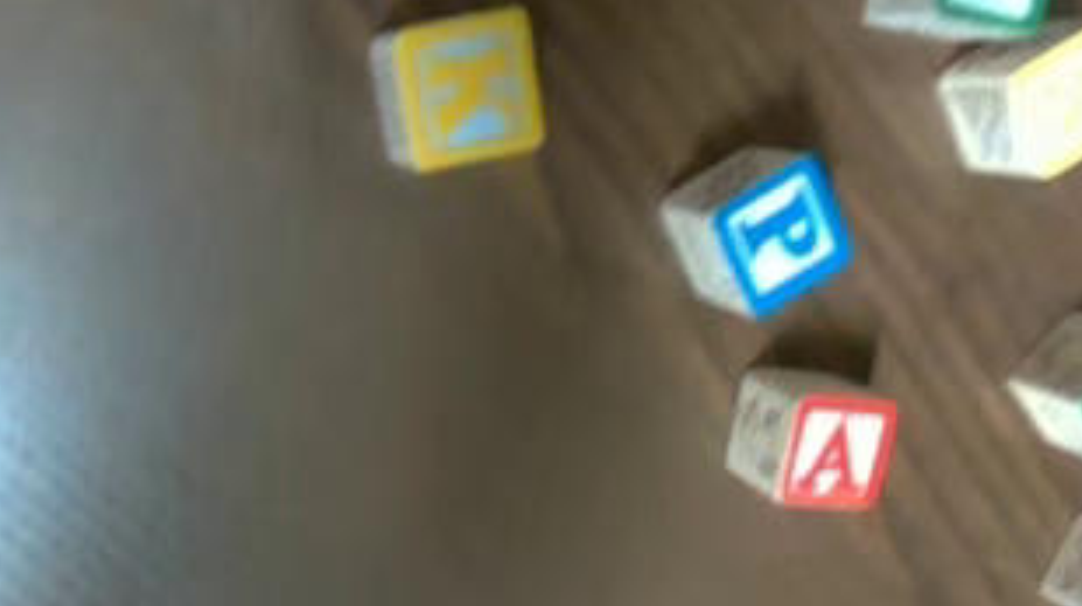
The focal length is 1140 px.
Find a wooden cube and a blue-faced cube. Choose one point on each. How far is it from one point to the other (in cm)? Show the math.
Wooden cube: pixel (1038, 96), depth ≈ 28.1 cm
Blue-faced cube: pixel (751, 218), depth ≈ 27.3 cm
Difference in the image plane ≈ 8.1 cm
Depth difference = 28.1 - 27.3 = 0.8 cm
Distance = √(difference in the image plane² + depth difference²) = √(8.1² + 0.8²) = 8.1 cm
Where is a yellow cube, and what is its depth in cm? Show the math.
Pixel: (456, 64)
Edges: (379, 107), (533, 76)
Size in the image = √((533 - 379)² + (107 - 76)²) = 157 px
True size ≈ 3.5 cm
Depth = focal length · true size / size in the image = 1140 · 3.5 / 157 = 25.4 cm
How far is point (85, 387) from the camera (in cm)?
27.8
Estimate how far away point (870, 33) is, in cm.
29.9
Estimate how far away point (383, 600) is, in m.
0.31
